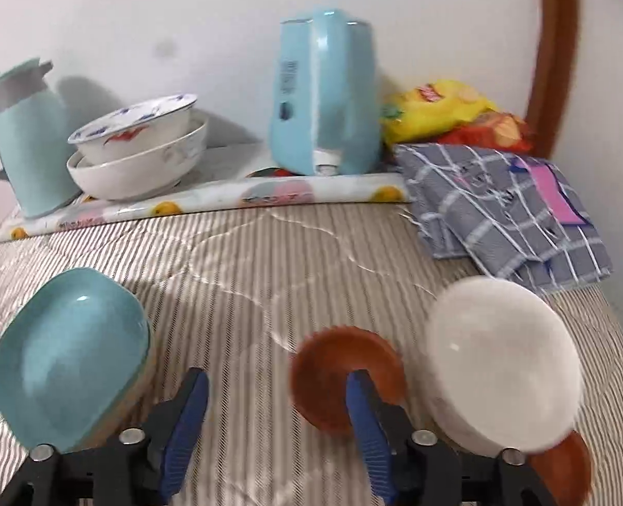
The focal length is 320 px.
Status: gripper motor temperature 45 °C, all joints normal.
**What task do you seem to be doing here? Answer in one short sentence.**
I seem to be handling or arranging dishes on a striped cloth.

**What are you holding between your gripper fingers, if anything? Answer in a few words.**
Nothing that can be seen

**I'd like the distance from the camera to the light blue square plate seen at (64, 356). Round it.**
19 centimeters

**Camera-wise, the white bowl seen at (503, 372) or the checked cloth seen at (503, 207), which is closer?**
The white bowl

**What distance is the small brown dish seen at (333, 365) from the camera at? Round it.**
20 centimeters

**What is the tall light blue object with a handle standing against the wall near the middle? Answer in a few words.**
An electric kettle

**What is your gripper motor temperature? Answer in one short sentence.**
My gripper motor temperature is 45 °C.

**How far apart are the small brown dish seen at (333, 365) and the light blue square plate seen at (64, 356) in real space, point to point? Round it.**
22 centimeters

